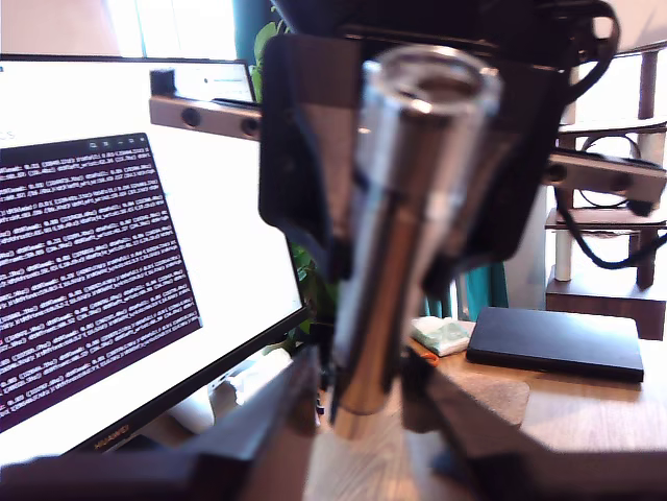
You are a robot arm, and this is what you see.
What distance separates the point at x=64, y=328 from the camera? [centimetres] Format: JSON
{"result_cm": 39.0}
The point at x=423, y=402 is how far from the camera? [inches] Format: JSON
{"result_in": 4.0}
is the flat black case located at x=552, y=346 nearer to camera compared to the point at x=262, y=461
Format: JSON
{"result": false}
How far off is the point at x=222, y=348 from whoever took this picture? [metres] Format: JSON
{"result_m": 0.523}
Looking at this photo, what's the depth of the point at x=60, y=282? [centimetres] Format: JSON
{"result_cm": 38.8}
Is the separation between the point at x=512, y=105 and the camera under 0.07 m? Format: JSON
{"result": false}
